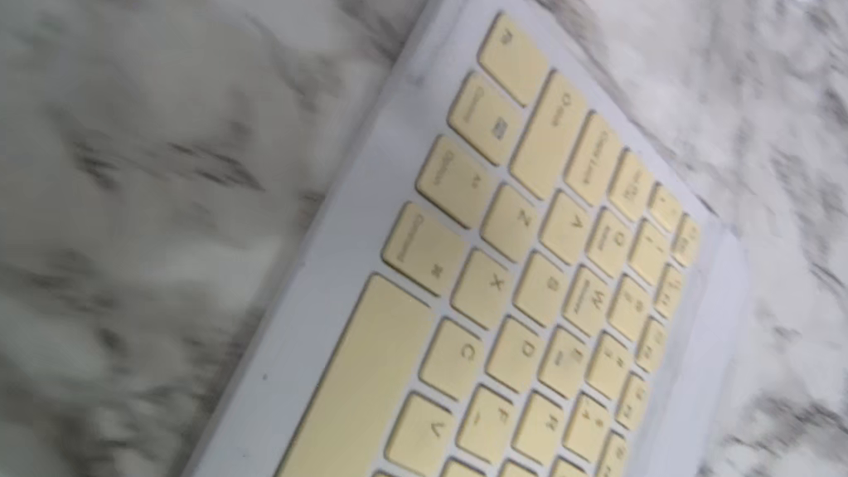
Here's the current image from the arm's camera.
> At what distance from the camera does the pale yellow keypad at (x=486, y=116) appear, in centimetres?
11.9 centimetres
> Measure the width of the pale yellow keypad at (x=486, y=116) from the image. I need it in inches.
0.7 inches
